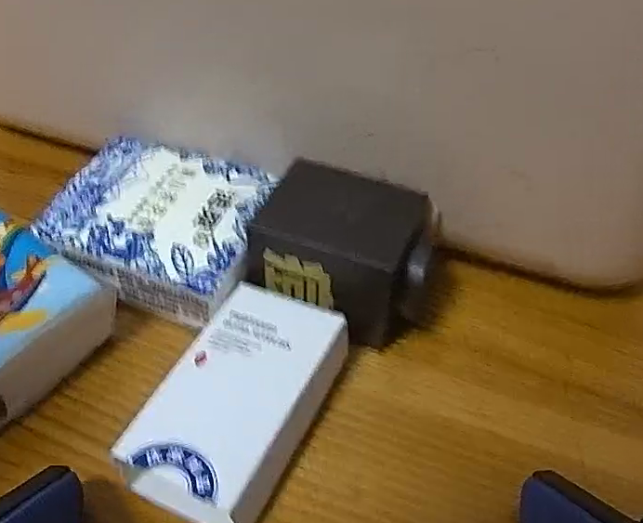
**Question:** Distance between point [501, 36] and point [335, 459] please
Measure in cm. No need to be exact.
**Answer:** 10

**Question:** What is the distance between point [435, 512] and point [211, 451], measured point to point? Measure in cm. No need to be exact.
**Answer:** 5

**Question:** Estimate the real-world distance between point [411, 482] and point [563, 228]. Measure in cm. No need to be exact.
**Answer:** 8

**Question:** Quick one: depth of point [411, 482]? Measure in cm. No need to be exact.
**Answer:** 16

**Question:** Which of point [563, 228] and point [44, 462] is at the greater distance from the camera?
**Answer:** point [563, 228]

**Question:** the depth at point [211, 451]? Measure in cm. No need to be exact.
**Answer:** 14

